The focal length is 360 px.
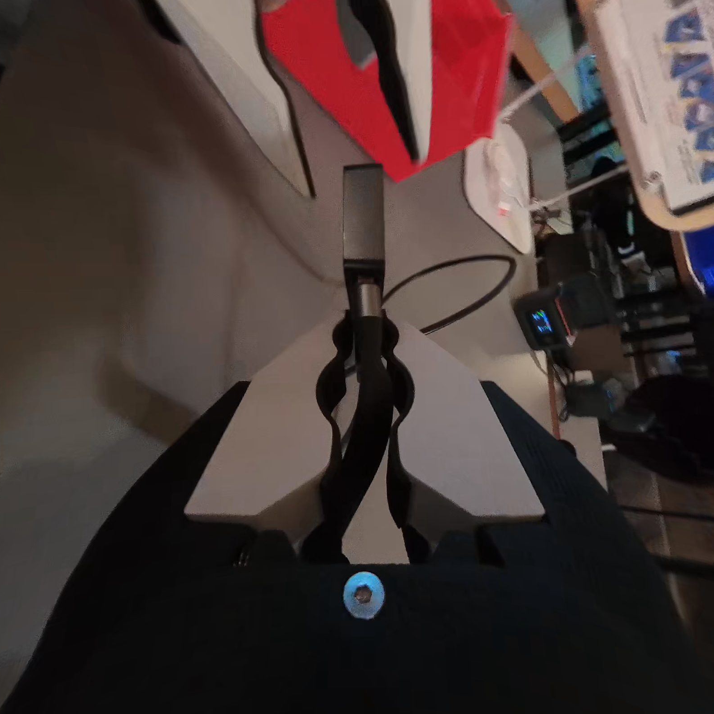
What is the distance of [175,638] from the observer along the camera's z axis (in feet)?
0.158

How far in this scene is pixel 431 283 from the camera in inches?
14.65

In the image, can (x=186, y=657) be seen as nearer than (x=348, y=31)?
Yes

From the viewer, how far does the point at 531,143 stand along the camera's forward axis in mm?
622

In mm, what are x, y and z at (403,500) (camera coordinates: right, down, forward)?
(10, 29, 74)

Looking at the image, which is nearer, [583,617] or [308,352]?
[583,617]

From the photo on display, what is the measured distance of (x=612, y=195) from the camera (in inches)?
82.04

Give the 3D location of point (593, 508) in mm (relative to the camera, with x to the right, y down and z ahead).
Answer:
(43, 27, 65)

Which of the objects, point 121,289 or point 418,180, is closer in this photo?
point 121,289

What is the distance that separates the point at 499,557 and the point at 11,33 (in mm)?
378

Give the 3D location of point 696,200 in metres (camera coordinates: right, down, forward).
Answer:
(0.381, -0.176, 0.387)

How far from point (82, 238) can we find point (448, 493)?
0.714ft

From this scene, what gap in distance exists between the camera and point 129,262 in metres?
0.201

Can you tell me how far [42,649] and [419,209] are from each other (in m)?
0.400

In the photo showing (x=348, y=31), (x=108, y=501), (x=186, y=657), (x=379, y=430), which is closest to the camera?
(x=186, y=657)

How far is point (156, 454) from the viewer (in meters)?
0.197

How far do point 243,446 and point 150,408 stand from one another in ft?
0.481

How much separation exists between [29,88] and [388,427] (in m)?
0.249

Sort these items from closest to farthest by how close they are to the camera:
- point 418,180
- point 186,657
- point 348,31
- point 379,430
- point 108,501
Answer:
point 186,657, point 379,430, point 348,31, point 108,501, point 418,180

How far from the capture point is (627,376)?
2912mm

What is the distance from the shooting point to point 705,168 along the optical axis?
37.3 cm

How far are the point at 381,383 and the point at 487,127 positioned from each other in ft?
0.947

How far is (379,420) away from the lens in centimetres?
9.2
